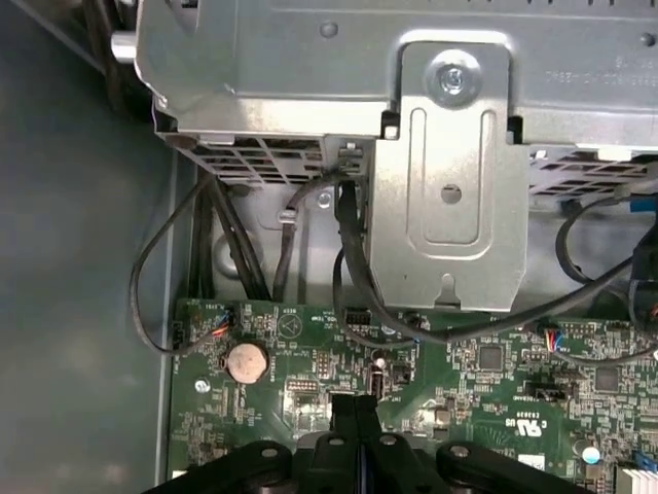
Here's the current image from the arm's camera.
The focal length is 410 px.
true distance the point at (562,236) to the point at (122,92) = 19.8 cm
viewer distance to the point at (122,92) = 14.1 cm
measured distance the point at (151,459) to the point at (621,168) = 24.4 cm
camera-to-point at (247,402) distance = 20.9 cm
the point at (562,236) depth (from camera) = 19.4 cm
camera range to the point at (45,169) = 12.0 cm
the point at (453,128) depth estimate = 12.7 cm
